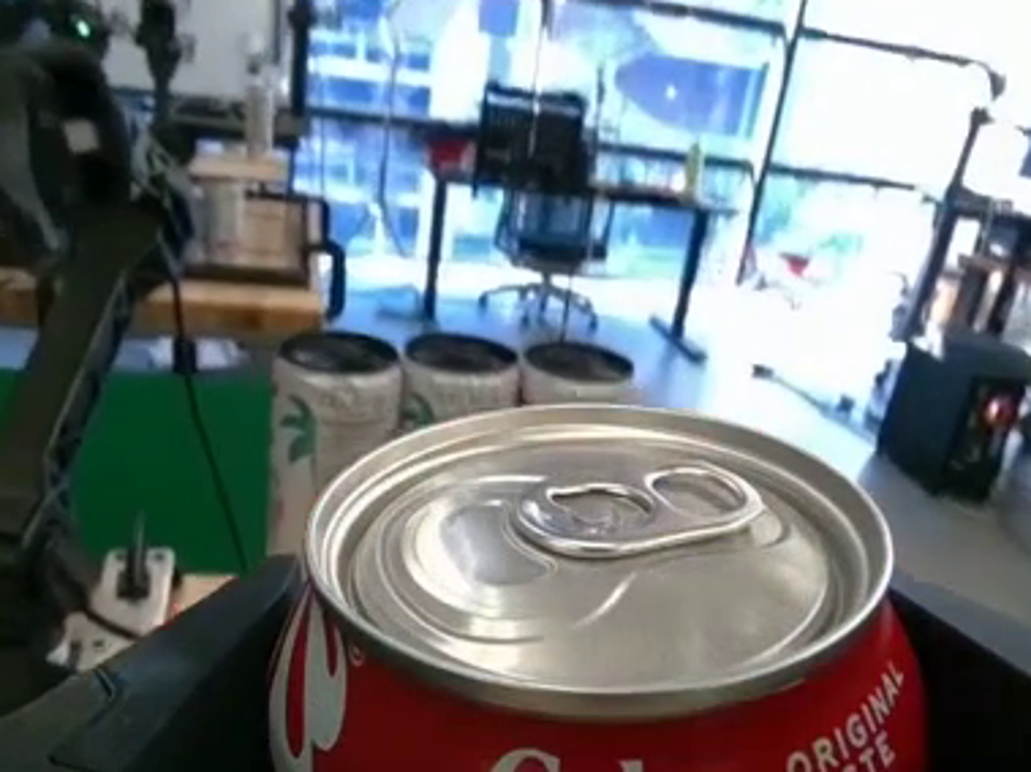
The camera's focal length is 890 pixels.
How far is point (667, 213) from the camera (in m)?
4.289
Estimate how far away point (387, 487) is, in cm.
9.2
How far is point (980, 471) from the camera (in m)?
3.179
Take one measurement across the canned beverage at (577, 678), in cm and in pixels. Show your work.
True size ~ 6.1 cm
Endpoints: (273, 678), (918, 678)
Size in the image = 918 - 273 = 645 px
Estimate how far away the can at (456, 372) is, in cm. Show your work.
True size ~ 5.4 cm
Endpoints: (405, 385), (516, 359)
Size in the image = sqrt((516 - 405)**2 + (385 - 359)**2) = 114 px
Distance from the camera = focal length * true size / size in the image = 890 * 5.4 / 114 = 42.2 cm
